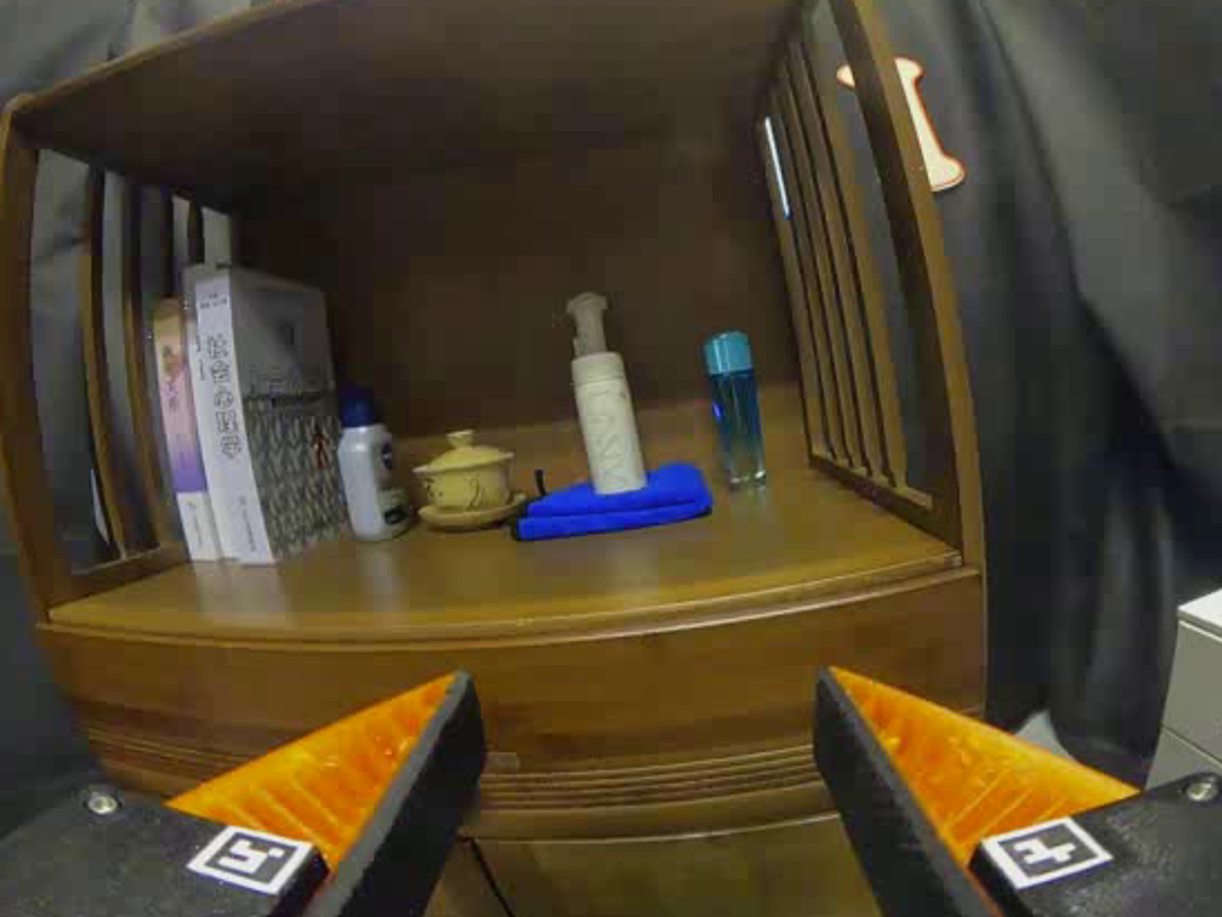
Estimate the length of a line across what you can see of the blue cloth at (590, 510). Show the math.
Physical size ≈ 13.9 cm
Opposite edges: (515, 528), (706, 485)
Apparent size = sqrt((706 - 515)^2 + (528 - 485)^2) = 196 px
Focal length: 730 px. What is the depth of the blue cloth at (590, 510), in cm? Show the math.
Distance = focal length * physical size / apparent size = 730 * 13.9 / 196 = 51.8 cm
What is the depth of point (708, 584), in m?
0.345
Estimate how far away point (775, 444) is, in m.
0.682
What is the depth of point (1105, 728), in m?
0.926
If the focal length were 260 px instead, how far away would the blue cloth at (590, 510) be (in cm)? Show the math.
Distance = focal length * physical size / apparent size = 260 * 13.9 / 196 = 18.4 cm
